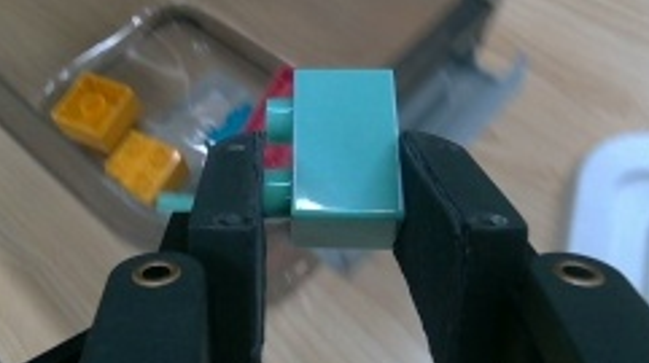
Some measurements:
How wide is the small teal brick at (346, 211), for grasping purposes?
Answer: 1.7 cm
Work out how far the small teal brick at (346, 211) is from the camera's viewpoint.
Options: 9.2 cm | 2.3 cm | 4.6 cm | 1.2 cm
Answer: 9.2 cm
